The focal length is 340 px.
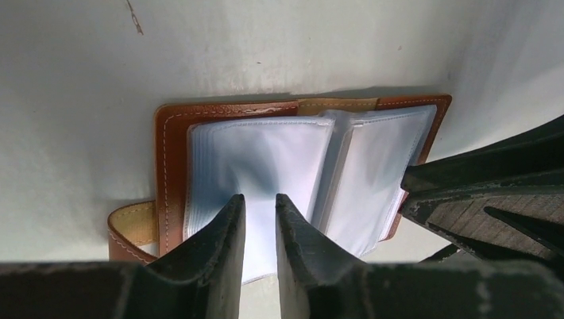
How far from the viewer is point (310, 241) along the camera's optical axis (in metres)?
0.092

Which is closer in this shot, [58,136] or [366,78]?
[58,136]

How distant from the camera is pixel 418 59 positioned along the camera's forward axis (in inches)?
6.70

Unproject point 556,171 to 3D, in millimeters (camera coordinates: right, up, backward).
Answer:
(116, -5, -151)

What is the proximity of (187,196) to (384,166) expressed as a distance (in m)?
0.107

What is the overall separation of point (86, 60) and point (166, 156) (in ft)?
0.135

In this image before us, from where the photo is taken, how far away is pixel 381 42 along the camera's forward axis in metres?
0.153

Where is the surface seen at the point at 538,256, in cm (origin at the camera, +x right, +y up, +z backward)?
(12.1, -4.6, -16.7)

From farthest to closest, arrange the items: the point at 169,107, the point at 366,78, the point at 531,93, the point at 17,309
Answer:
1. the point at 531,93
2. the point at 366,78
3. the point at 169,107
4. the point at 17,309

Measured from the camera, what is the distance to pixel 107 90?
105mm

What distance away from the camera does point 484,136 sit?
24.4cm

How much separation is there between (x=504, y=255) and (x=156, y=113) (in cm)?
17.2

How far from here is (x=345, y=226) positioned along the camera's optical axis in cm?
19.6

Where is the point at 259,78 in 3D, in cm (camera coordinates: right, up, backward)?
(-0.9, 3.1, -13.1)

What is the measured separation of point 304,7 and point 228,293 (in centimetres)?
10.1

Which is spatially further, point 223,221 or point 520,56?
point 520,56

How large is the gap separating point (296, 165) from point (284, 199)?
0.086 ft

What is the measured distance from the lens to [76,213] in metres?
0.119

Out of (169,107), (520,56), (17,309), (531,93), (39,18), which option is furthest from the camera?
(531,93)

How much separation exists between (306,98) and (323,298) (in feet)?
0.366

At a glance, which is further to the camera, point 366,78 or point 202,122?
point 366,78

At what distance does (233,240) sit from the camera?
92mm

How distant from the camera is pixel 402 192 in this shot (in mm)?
216
